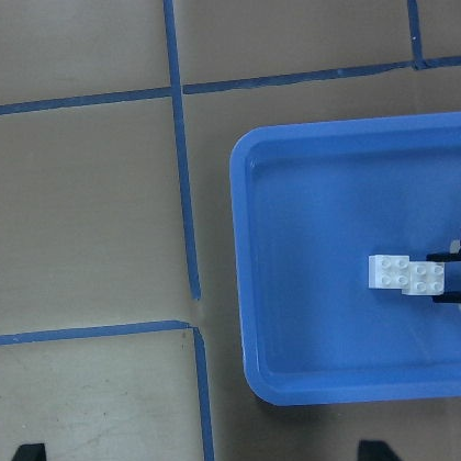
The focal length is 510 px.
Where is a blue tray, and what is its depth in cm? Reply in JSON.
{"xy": [329, 194], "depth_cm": 51.2}
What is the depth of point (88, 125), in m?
0.529
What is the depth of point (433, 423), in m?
0.497
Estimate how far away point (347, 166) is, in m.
0.512
